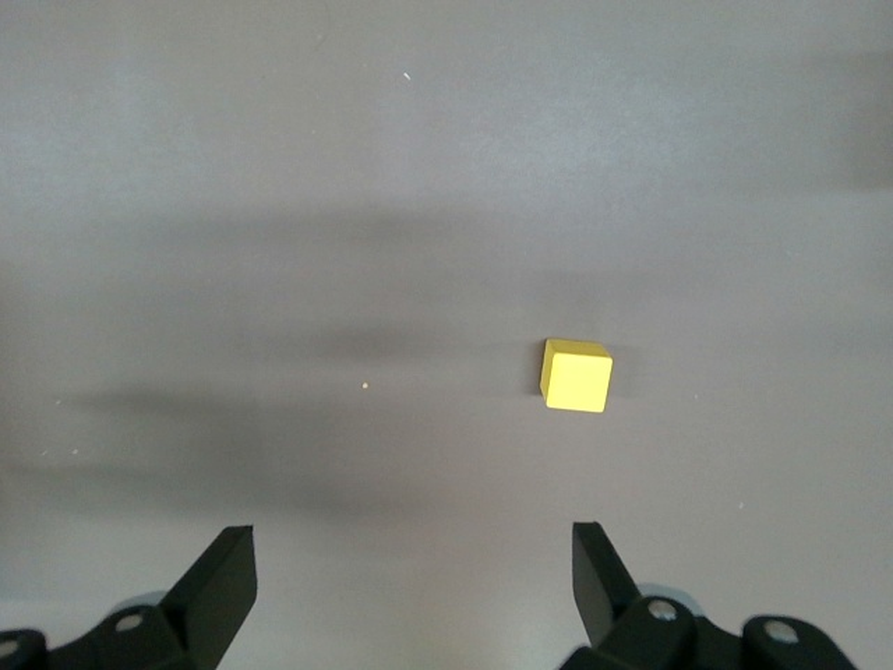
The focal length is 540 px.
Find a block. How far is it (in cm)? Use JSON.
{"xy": [578, 377], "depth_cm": 45.6}
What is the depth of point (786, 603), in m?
0.559
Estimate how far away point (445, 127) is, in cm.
44.7
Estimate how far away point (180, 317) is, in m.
0.507
